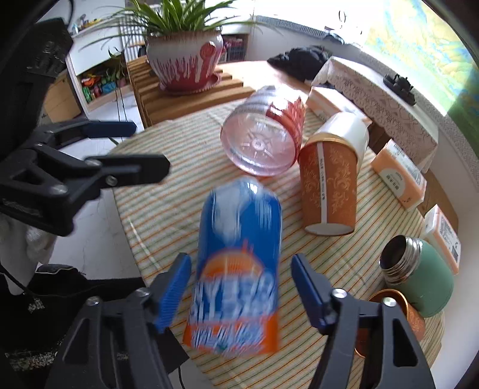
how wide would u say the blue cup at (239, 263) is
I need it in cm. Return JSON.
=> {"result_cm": 5.3}
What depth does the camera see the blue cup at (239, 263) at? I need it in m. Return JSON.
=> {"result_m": 0.103}
